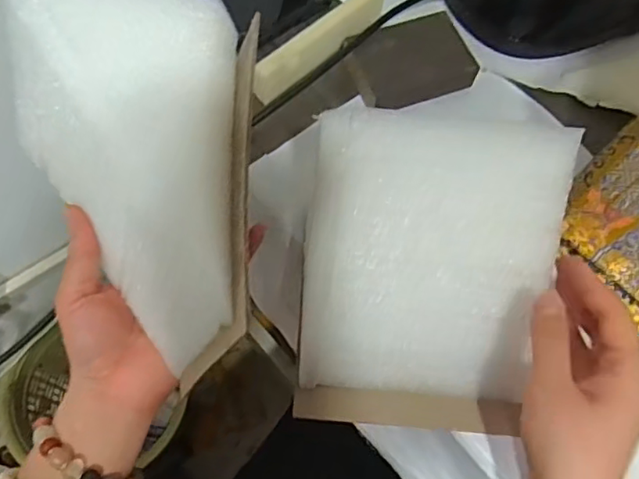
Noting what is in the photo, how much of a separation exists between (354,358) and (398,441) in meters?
0.106

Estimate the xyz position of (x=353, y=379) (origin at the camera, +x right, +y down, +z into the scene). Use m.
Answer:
(0.023, 0.095, 0.402)

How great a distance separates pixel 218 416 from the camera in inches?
42.19

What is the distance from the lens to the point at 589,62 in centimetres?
55.9

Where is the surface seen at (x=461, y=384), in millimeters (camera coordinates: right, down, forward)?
(95, 98, 403)

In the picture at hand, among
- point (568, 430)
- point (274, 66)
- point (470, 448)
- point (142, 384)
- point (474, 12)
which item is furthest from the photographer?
point (474, 12)

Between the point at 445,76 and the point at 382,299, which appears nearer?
the point at 382,299

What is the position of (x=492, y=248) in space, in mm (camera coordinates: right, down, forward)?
(111, 6, 386)

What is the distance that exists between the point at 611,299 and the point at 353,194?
165 mm

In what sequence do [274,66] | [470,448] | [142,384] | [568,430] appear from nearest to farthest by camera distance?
[568,430] → [142,384] → [470,448] → [274,66]

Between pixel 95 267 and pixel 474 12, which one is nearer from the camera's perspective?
pixel 95 267

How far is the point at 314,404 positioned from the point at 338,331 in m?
0.053

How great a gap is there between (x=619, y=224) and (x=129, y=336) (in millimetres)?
333

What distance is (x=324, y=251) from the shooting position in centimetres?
38.8

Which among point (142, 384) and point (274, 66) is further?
point (274, 66)

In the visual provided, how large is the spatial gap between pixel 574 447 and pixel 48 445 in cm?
29.9

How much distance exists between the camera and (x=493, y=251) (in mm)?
386

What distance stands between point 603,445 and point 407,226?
0.530 ft

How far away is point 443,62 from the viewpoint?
0.502 m

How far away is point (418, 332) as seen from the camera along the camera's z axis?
39.7 cm

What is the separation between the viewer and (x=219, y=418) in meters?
1.071

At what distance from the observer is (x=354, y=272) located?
15.31 inches

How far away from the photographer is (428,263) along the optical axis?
38.6 centimetres
